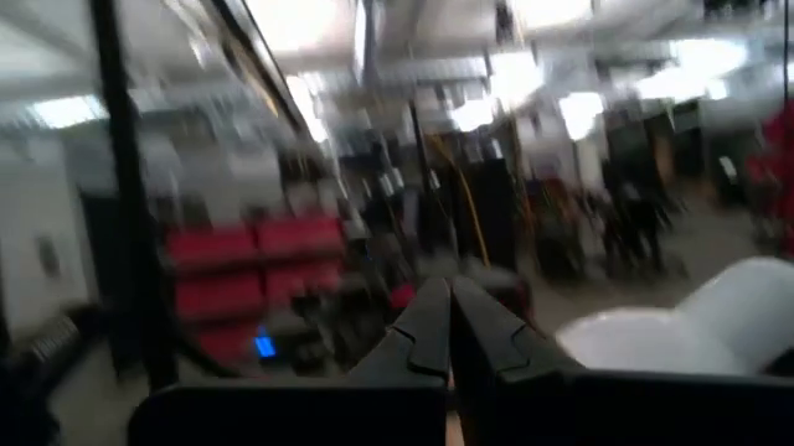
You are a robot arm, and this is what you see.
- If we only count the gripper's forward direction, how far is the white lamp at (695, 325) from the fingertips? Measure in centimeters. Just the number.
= 13.0
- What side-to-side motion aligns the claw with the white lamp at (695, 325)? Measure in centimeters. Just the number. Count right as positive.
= +18.5
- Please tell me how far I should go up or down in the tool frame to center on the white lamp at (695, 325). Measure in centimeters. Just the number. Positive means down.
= +10.0
